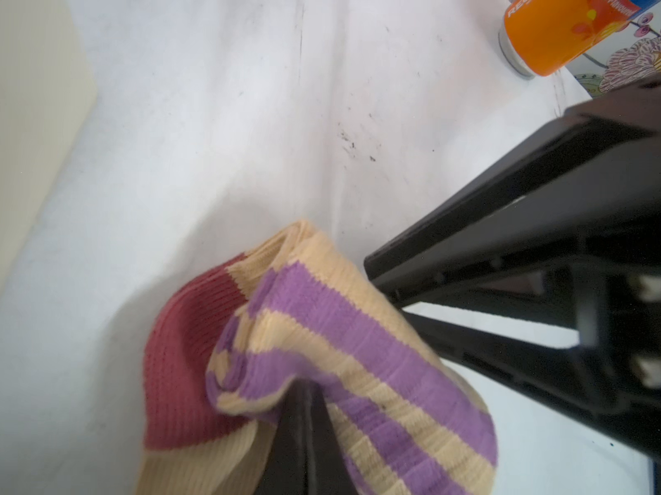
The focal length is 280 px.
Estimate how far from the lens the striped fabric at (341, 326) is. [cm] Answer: 8.0 centimeters
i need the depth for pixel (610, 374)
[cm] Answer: 7.3 centimeters
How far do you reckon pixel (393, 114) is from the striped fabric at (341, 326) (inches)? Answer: 5.3 inches
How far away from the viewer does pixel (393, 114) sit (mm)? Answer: 169 millimeters
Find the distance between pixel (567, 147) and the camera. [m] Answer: 0.085 meters
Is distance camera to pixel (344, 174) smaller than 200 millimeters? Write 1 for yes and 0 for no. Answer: 1
